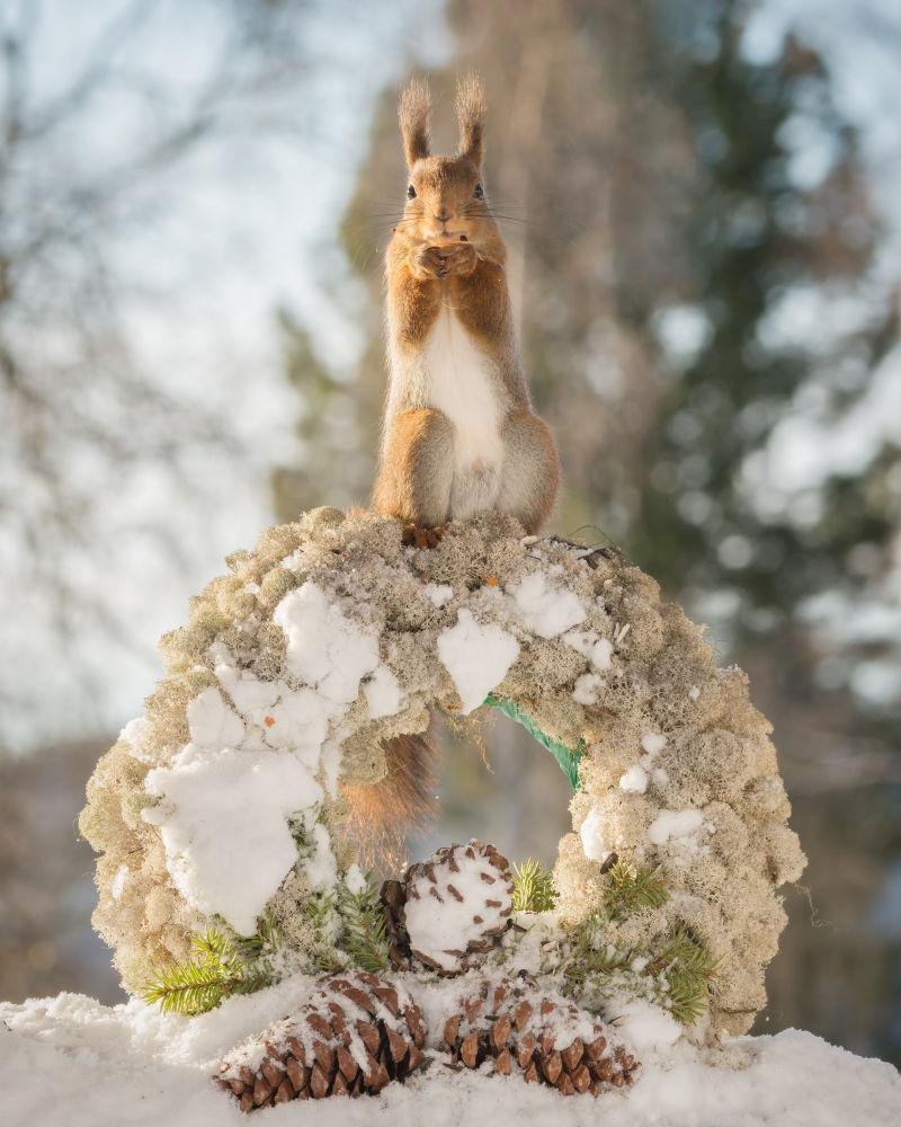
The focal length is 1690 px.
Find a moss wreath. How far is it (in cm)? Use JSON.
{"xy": [373, 677], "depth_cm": 92.0}
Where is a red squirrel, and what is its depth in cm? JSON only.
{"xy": [454, 344], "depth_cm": 96.5}
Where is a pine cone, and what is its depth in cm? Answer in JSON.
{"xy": [330, 1046], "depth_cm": 84.2}
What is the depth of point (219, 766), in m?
0.885
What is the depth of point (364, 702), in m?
0.921
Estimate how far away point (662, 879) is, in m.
0.915
